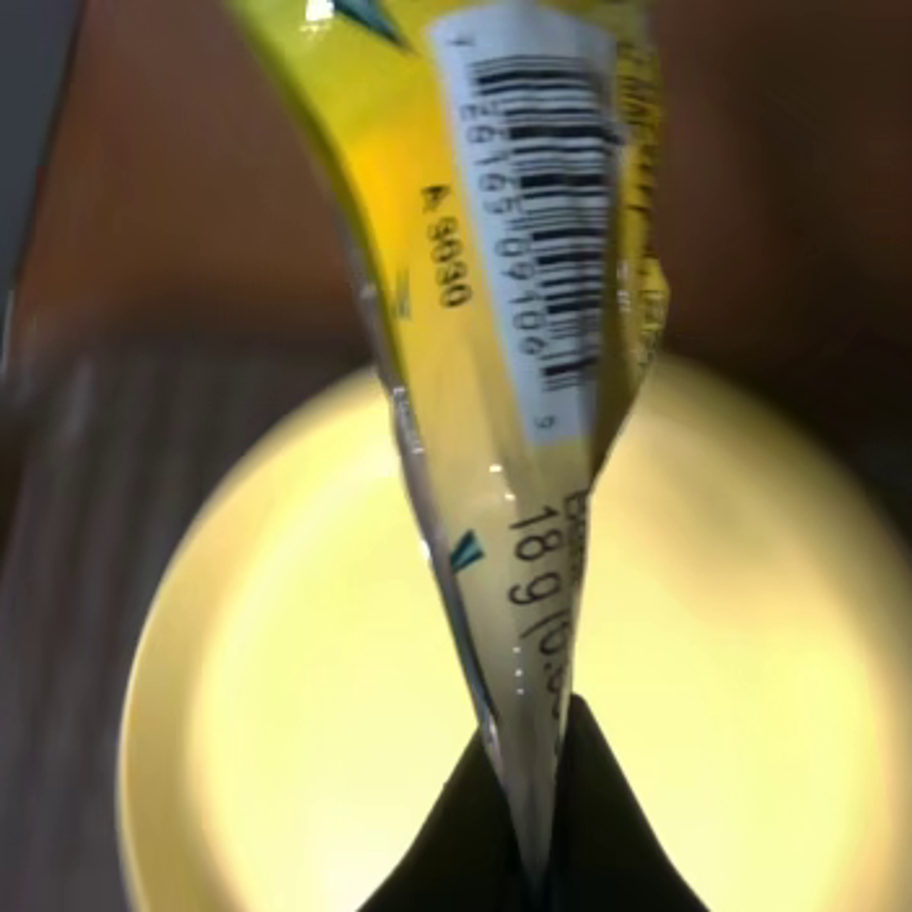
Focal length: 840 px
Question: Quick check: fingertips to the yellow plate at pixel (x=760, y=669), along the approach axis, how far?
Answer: 3.5 in in the pointing direction.

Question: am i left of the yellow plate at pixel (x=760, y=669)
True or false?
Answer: True.

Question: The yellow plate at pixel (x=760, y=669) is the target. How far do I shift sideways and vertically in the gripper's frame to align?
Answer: Shift 2.2 in right and 2.2 in down.

